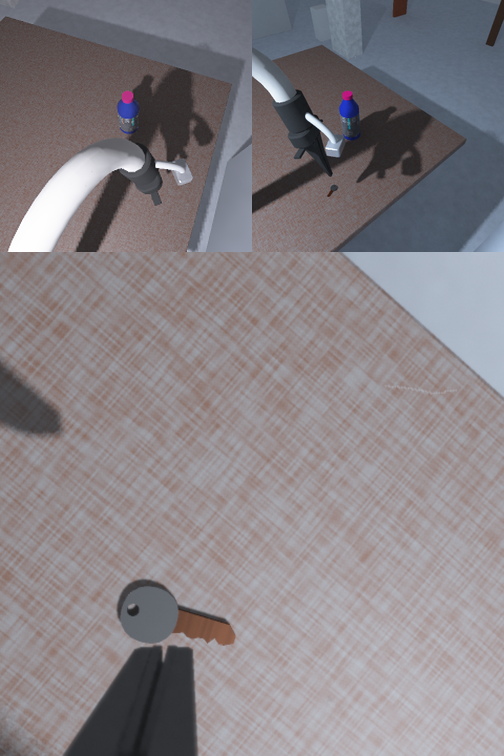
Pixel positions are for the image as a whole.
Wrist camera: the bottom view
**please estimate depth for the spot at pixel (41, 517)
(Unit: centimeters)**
18.9 cm

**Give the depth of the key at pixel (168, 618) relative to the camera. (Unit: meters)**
0.190 m

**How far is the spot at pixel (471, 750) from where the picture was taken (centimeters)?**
20.3 cm

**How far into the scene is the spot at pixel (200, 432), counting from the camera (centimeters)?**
19.4 cm

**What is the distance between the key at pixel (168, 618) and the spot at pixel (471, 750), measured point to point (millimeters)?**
113 mm

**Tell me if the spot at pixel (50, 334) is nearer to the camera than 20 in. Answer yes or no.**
yes

